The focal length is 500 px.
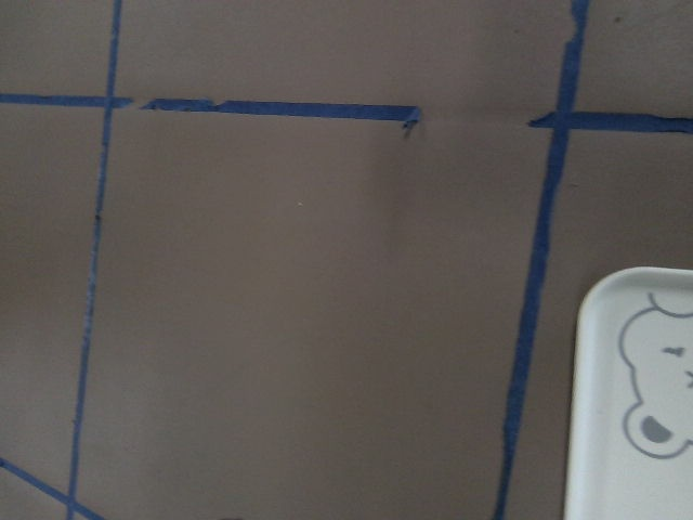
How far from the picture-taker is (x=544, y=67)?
0.980 feet

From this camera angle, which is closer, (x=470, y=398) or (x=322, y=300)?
(x=470, y=398)

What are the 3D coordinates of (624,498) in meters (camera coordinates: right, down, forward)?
(0.154, 0.134, 0.279)

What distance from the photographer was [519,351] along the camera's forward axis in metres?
0.306

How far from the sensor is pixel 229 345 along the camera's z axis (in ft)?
1.333

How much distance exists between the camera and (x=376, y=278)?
1.143 feet

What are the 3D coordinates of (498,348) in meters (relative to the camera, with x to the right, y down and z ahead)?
(0.094, 0.056, 0.312)

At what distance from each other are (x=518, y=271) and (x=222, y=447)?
0.274 meters

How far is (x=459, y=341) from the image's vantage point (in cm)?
32.3

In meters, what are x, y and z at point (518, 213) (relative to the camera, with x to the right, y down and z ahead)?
(0.104, -0.027, 0.306)

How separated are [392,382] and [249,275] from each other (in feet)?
0.460

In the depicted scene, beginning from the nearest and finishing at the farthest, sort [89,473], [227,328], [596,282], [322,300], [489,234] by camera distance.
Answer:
[596,282]
[489,234]
[322,300]
[227,328]
[89,473]

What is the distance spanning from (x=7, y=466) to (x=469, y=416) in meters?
0.519

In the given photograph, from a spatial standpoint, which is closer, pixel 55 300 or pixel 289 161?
pixel 289 161

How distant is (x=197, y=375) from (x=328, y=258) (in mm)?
160

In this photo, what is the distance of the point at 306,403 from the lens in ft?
1.227

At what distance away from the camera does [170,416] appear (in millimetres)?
435

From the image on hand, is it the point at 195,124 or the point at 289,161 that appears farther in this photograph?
the point at 195,124

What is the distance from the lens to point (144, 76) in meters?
0.445

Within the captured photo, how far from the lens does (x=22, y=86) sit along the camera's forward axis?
20.70 inches

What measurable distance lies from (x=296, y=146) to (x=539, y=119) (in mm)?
172

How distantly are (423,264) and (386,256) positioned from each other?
28 mm

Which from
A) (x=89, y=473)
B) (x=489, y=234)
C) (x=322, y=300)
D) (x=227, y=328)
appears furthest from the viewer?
(x=89, y=473)
